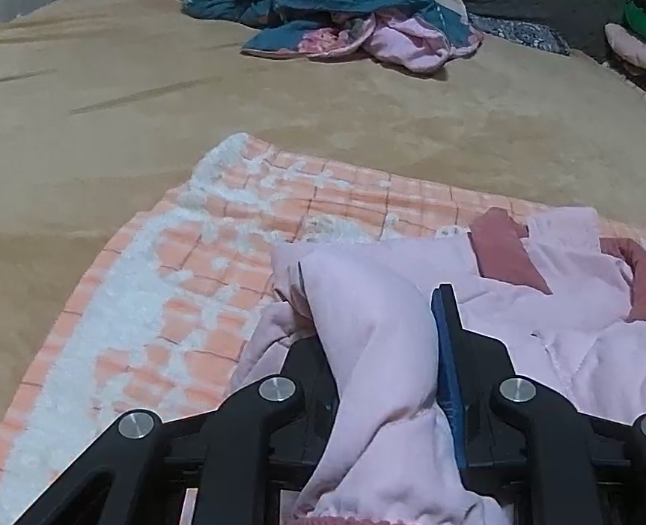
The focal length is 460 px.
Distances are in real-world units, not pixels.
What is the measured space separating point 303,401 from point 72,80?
79.4cm

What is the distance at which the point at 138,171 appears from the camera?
497mm

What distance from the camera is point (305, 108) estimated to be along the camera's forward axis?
0.680m

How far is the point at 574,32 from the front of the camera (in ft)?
4.845

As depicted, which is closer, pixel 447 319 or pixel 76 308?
pixel 447 319

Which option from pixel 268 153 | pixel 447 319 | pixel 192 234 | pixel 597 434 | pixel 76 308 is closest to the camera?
pixel 597 434

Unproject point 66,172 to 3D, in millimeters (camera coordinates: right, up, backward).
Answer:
(-306, 91, -472)

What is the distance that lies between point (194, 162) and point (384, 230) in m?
0.242

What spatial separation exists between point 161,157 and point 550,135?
67.2 cm

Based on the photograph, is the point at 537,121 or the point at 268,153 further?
the point at 537,121

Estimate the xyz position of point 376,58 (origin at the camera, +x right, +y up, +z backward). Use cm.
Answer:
(11.1, 44.5, -92.8)

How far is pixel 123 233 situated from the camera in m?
0.404

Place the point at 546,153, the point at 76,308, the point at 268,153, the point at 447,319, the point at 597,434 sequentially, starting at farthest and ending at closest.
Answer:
1. the point at 546,153
2. the point at 268,153
3. the point at 76,308
4. the point at 447,319
5. the point at 597,434

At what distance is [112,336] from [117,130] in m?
0.347

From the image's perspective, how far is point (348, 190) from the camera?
510 millimetres

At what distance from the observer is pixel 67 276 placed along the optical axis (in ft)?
1.184

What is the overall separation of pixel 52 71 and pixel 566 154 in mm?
944

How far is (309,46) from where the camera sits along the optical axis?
0.863m

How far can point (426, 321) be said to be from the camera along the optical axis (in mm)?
98

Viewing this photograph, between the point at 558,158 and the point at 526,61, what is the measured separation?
0.683 meters

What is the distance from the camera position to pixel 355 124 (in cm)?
66.3

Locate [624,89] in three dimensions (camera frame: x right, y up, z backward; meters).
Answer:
(0.995, 0.553, -1.202)
